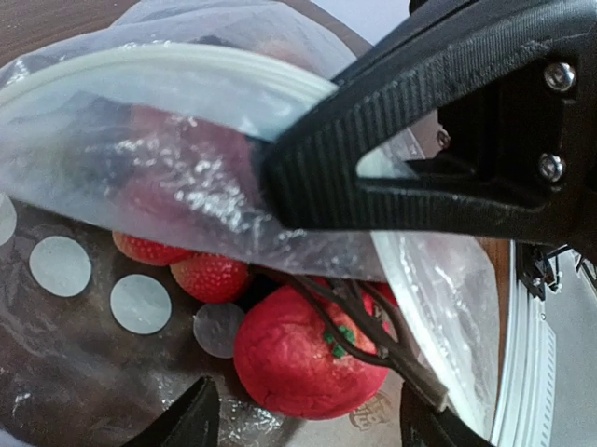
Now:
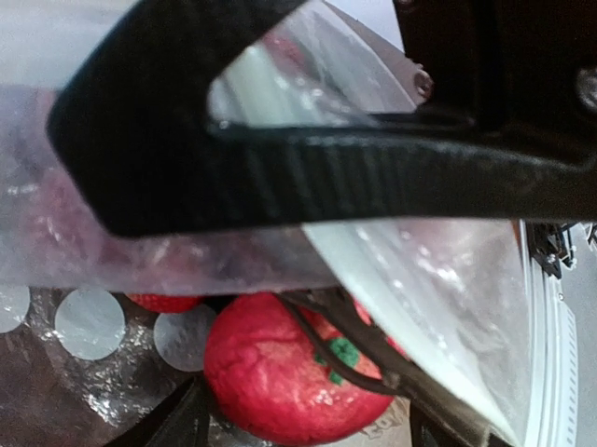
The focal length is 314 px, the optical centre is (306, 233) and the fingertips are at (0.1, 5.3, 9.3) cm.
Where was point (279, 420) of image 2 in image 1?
[292, 383]
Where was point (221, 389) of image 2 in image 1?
[249, 362]
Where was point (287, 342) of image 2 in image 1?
[304, 325]
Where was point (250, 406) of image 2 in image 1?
[272, 371]
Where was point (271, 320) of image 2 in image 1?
[294, 309]
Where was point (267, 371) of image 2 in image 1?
[288, 343]
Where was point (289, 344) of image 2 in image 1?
[306, 326]
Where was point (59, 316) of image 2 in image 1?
[115, 292]
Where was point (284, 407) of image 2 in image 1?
[298, 372]
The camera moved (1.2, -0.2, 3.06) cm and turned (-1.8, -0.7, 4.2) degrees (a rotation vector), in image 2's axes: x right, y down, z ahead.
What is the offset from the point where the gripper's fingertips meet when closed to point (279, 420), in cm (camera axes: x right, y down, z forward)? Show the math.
In image 1: (292, 383)
Lens distortion: too large to triangulate
Estimated depth ≈ 7.8 cm
Right of the camera ≈ -0.8 cm
Down from the camera ≈ 5.3 cm
From the fingertips = (right, down, depth) - fingertips = (-0.8, 5.3, 7.8) - (0.1, 5.3, 9.3) = (-0.9, 0.0, -1.5) cm
Between the fingers? yes
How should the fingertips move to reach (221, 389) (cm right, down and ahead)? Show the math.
In image 1: (249, 362)
Lens distortion: too large to triangulate
Estimated depth ≈ 8.4 cm
Right of the camera ≈ -2.5 cm
Down from the camera ≈ 4.7 cm
From the fingertips = (right, down, depth) - fingertips = (-2.5, 4.7, 8.4) - (0.1, 5.3, 9.3) = (-2.6, -0.6, -0.9) cm
Between the fingers? maybe
